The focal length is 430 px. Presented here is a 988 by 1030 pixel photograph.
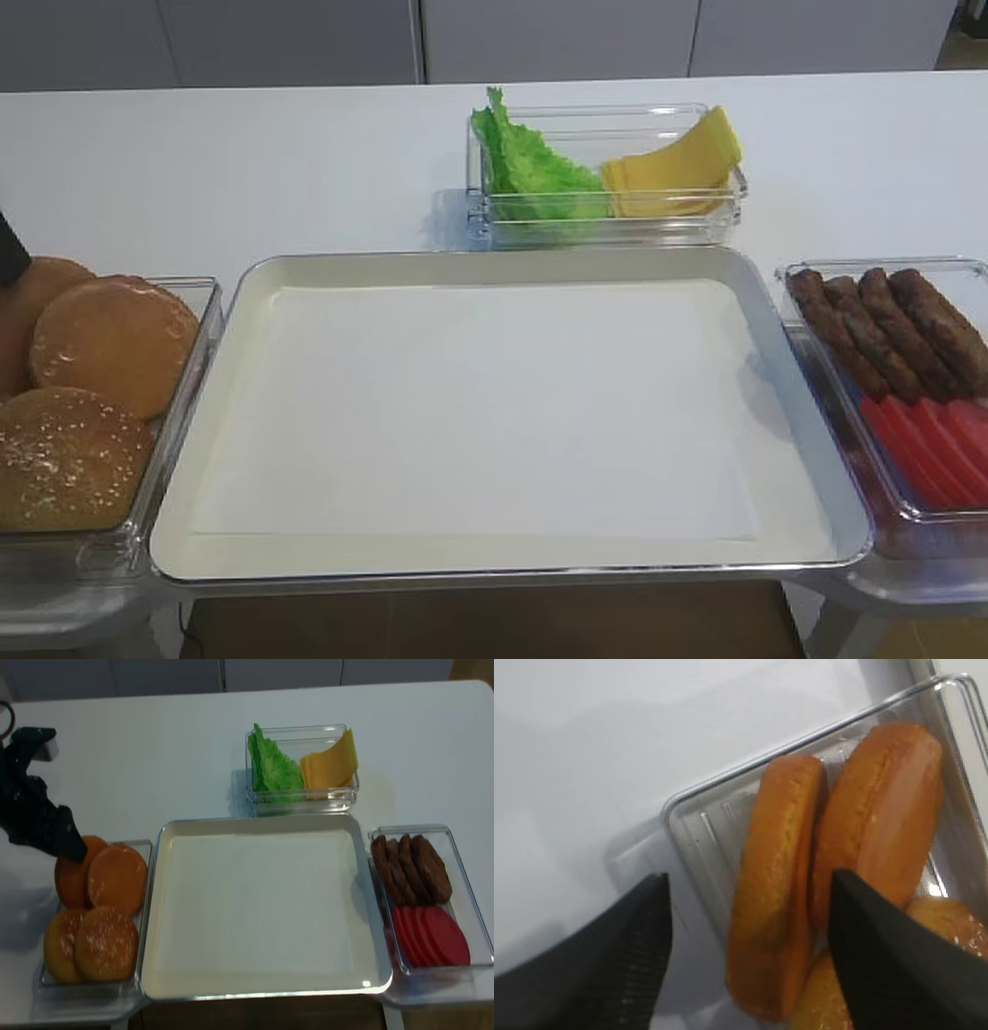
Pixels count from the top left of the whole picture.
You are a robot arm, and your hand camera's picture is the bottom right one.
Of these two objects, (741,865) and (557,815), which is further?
(557,815)

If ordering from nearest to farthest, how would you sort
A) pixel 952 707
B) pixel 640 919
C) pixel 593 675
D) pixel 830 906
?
pixel 640 919
pixel 830 906
pixel 593 675
pixel 952 707

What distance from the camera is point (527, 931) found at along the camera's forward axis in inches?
7.73

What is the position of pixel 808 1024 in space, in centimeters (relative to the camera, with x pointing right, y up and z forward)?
(2.6, -6.8, 16.8)

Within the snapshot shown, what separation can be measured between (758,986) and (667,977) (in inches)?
3.68

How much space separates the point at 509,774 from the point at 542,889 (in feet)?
0.17

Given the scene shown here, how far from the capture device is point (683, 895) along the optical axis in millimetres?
206

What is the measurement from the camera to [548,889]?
0.20 metres

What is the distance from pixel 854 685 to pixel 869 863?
105mm

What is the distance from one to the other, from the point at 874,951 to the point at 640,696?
153mm

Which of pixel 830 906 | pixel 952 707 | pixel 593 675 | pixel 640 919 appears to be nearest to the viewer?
pixel 640 919

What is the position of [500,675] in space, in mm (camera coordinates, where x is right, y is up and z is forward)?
(-101, 71, 179)

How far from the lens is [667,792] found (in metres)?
0.20

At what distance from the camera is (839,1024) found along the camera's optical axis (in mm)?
165

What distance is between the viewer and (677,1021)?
0.21m

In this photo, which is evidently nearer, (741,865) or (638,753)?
(741,865)

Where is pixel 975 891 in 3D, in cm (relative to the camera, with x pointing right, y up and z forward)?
(12.0, -2.4, 22.0)

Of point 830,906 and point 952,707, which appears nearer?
point 830,906

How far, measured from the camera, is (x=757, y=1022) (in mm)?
222

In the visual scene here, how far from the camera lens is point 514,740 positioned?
18.4cm

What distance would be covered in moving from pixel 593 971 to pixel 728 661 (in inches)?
6.45

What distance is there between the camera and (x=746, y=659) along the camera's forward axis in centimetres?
19.6

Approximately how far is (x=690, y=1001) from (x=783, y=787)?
131 mm
